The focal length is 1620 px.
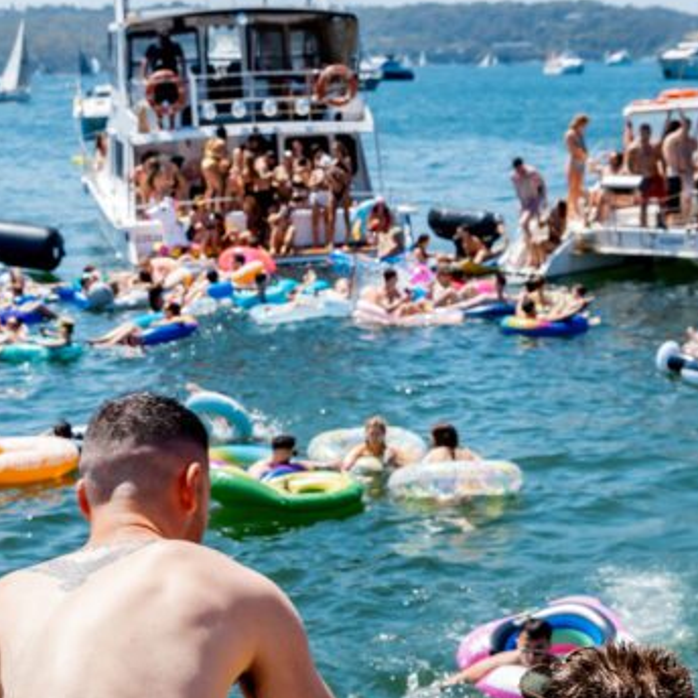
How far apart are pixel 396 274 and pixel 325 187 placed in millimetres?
3106

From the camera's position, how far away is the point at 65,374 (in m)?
20.7

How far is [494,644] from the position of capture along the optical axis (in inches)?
388

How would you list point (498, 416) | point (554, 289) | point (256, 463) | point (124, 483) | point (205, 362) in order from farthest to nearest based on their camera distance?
point (554, 289) → point (205, 362) → point (498, 416) → point (256, 463) → point (124, 483)

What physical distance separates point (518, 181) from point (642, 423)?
34.5 feet

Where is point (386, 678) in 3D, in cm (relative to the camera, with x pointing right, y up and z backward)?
(24, -210, -1026)

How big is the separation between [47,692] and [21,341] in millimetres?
18483

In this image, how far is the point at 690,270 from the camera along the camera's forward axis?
85.8ft

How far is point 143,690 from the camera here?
353cm

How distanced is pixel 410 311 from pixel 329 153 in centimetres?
626

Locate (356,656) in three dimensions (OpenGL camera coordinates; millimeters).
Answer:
(47, -2047, -10722)

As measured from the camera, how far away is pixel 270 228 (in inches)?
1051

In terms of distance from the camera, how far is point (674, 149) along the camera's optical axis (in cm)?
2568

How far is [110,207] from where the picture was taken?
29935 millimetres

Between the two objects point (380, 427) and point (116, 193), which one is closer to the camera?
point (380, 427)

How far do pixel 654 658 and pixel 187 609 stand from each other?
1.14 m

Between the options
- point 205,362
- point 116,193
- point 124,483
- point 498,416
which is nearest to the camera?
point 124,483

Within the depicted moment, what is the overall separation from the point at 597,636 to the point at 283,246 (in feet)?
57.8

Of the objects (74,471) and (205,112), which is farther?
(205,112)

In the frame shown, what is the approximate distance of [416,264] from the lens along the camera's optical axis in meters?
25.6

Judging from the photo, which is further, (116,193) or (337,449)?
(116,193)

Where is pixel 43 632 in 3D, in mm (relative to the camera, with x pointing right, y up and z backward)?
(-689, -639, -3651)

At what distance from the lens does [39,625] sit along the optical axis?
12.1 ft
